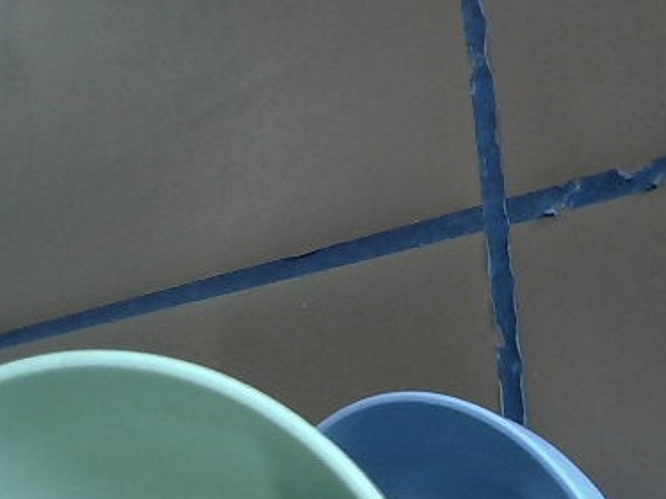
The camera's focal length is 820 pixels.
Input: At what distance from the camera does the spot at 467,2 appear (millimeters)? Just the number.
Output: 324
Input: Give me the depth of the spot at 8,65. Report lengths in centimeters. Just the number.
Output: 57.9
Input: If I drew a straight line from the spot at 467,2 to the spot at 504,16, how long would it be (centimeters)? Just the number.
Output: 2.0
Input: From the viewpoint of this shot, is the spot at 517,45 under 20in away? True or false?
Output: true
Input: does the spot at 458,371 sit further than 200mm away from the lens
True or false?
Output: true
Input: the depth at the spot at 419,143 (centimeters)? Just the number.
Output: 33.0
